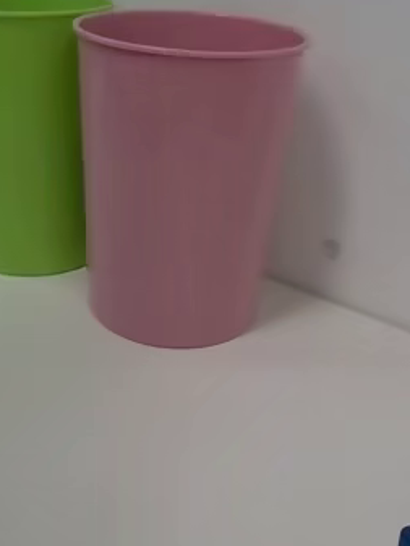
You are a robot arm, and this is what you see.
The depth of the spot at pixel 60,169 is 53.8 cm.
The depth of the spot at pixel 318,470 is 40.2 cm.
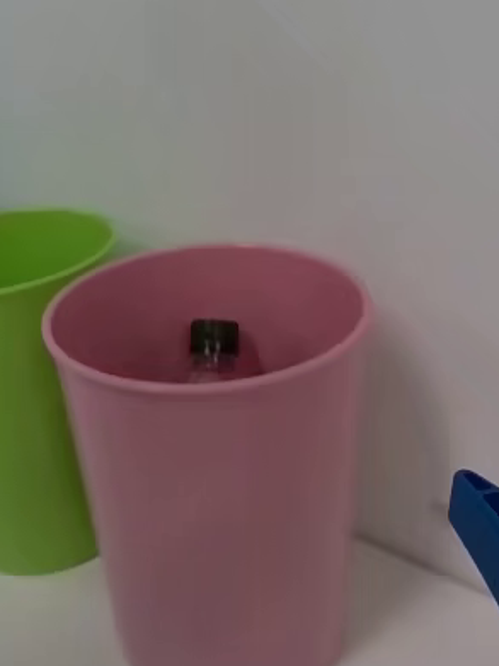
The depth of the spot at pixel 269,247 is 39.4 cm.
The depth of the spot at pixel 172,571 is 32.7 cm.
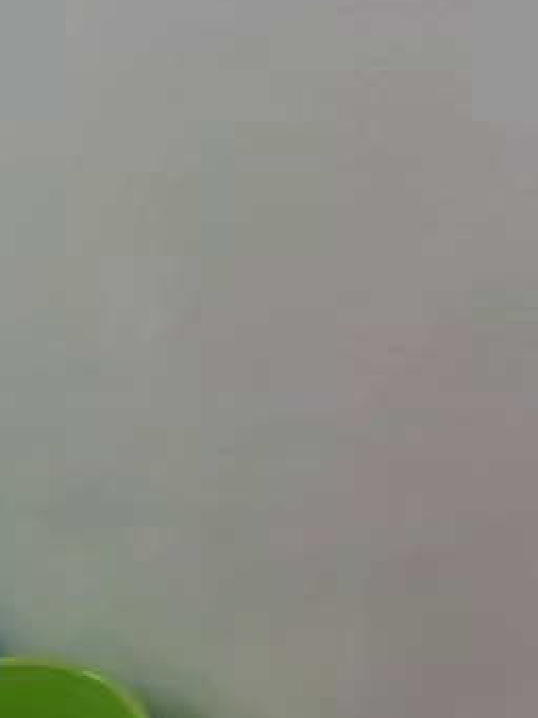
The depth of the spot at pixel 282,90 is 21.7 cm.
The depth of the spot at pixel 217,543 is 27.5 cm.
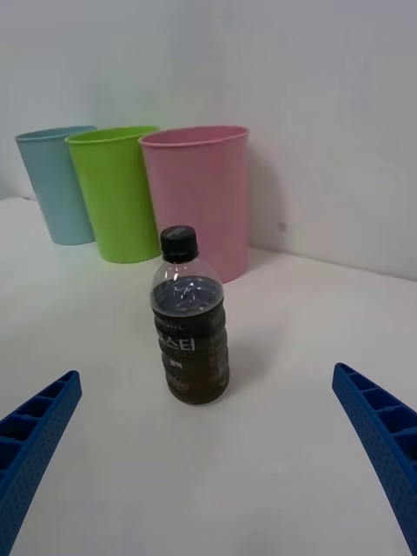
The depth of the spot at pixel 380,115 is 44.5 cm.
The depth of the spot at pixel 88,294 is 55.0 cm.
